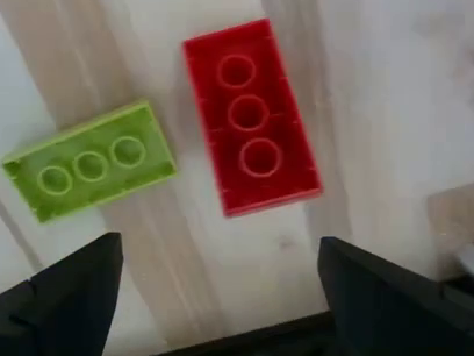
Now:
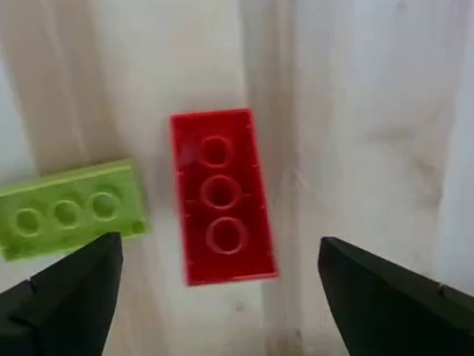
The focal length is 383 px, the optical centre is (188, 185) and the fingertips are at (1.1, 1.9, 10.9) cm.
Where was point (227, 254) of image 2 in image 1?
[264, 176]
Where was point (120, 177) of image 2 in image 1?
[139, 118]
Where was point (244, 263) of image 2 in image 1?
[283, 183]
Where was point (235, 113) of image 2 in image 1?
[251, 26]
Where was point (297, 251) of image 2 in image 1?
[339, 168]
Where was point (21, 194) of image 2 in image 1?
[42, 152]
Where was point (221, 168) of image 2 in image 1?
[245, 87]
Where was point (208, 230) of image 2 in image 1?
[240, 155]
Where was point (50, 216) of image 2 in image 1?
[76, 171]
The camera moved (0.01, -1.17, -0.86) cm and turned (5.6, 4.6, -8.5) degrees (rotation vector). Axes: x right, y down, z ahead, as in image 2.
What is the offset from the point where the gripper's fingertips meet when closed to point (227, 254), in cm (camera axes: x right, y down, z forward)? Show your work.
In image 1: (264, 176)
Lens distortion: small
With the camera's turn undone = (264, 176) rotated by (-5.6, -4.6, 8.5) degrees = (231, 222)
Shift in y = 222 - 254 = -32 px
Pixels from centre = 222 - 185 = 37 px
Depth = (focal length * move down - pixels from centre * move ahead) / shift = (383 * (-1.17) - 37 * (-0.86)) / (-32) = (-448.11 - (-31.82)) / (-32) = -416.29 / (-32) = 13.0 cm
Right of the camera = (x - centre x) * depth / focal length = (227 - 188) * 13.0 / 383 = 1.3 cm
Down from the camera = (y - centre y) * depth / focal length = (254 - 185) * 13.0 / 383 = 2.3 cm
From the fingertips = (right, down, depth) - fingertips = (1.3, 2.3, 13.0) - (1.1, 1.9, 10.9) = (0.2, 0.4, 2.1) cm
Would the fingertips close on that exact spot? no
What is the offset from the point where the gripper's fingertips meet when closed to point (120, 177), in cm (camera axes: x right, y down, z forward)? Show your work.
In image 1: (139, 118)
Lens distortion: small
With the camera's turn undone = (139, 118) rotated by (-5.6, -4.6, 8.5) degrees = (116, 147)
Shift in y = 147 - 177 = -30 px
Pixels from centre = 147 - 185 = -38 px
Depth = (focal length * move down - pixels from centre * move ahead) / shift = (383 * (-1.17) - (-38) * (-0.86)) / (-30) = (-448.11 - 32.68) / (-30) = -480.79 / (-30) = 16.0 cm
Right of the camera = (x - centre x) * depth / focal length = (120 - 188) * 16.0 / 383 = -2.8 cm
Down from the camera = (y - centre y) * depth / focal length = (177 - 185) * 16.0 / 383 = -0.3 cm
From the fingertips = (right, down, depth) - fingertips = (-2.8, -0.3, 16.0) - (1.1, 1.9, 10.9) = (-3.9, -2.2, 5.1) cm
Would the fingertips close on that exact spot? no
